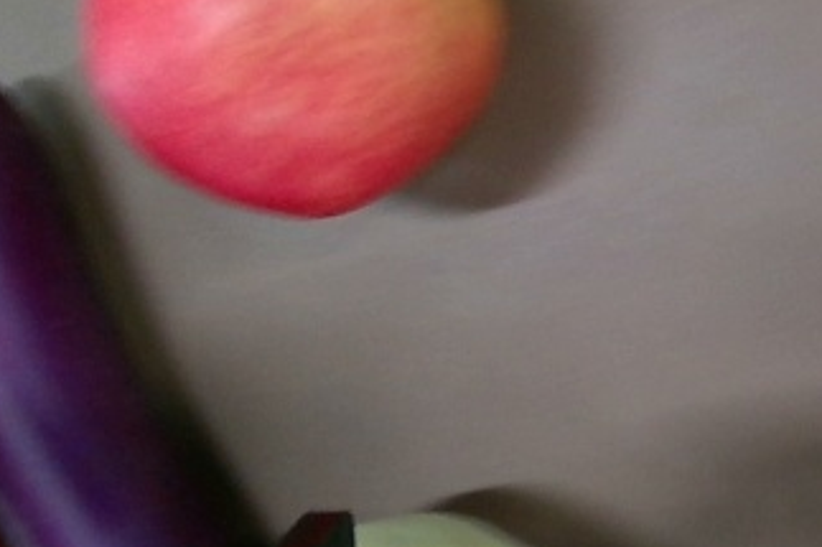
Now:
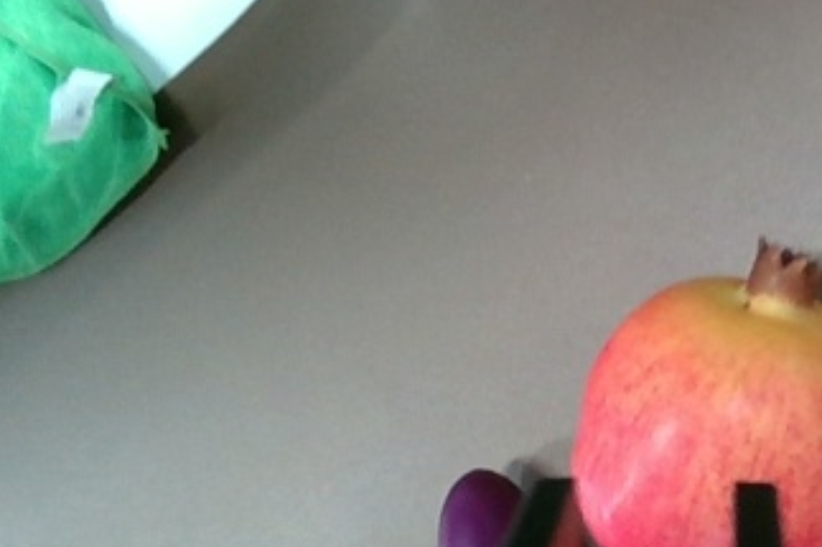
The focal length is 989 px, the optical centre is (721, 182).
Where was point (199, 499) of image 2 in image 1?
out of view
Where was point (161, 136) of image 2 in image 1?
out of view
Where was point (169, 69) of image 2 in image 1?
out of view
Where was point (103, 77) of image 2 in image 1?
out of view
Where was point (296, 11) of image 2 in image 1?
out of view
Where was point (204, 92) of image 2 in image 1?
out of view
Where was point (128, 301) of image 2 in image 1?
out of view
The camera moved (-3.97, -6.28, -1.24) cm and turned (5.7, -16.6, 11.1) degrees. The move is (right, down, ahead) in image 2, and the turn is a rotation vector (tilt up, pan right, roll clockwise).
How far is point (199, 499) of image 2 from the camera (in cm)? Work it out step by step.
Same point in image 1: out of view, so can't triangulate
Depth by eye ≈ 42.0 cm
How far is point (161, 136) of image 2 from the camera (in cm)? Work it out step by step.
Same point in image 1: out of view, so can't triangulate
Depth by eye ≈ 40.9 cm
